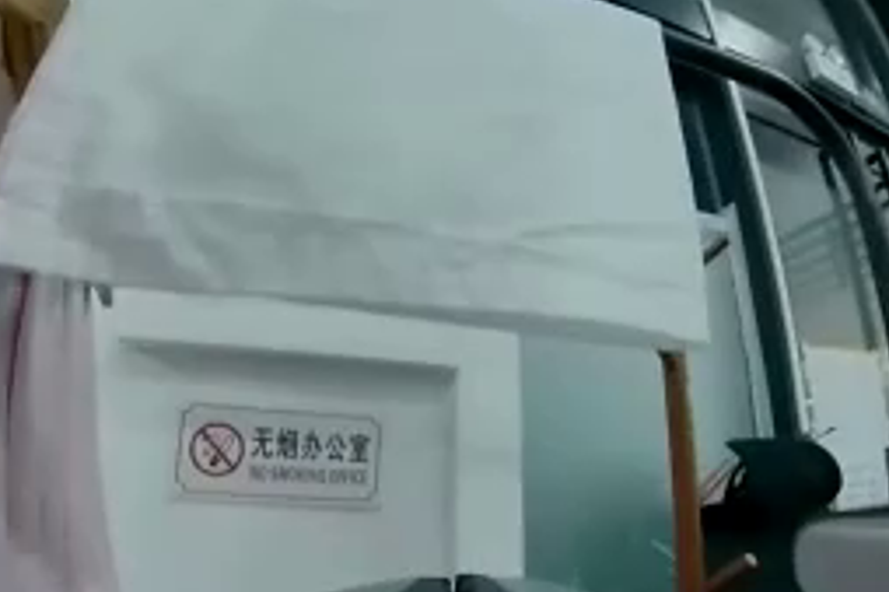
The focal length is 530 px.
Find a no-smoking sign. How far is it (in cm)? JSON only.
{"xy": [281, 450], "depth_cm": 62.7}
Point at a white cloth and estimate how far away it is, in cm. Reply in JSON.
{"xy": [351, 134], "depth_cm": 27.6}
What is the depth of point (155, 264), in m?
0.237
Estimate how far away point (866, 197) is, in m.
0.450
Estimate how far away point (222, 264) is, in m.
0.244
